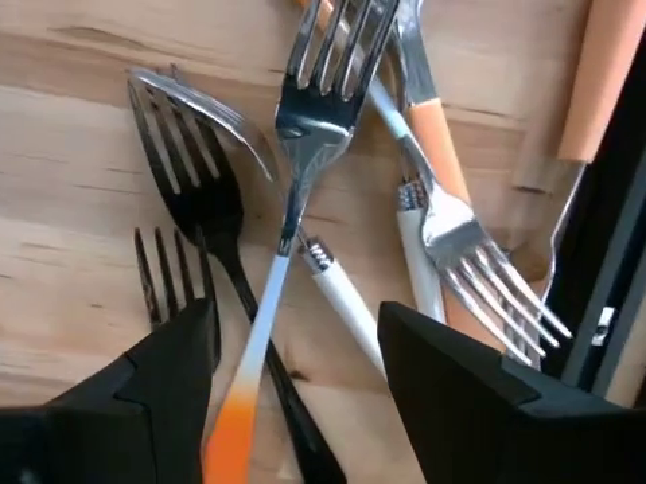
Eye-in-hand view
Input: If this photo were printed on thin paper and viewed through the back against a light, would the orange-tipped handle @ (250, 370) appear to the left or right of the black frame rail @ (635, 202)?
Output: right
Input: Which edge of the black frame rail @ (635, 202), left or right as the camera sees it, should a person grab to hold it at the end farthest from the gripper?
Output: right
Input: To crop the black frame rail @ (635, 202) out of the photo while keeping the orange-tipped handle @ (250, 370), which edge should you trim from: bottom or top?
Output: top
